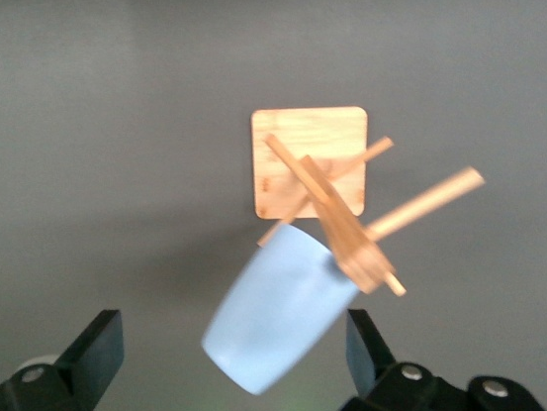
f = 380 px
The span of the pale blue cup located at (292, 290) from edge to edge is 71 mm.
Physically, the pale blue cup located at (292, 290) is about 106 mm in length.
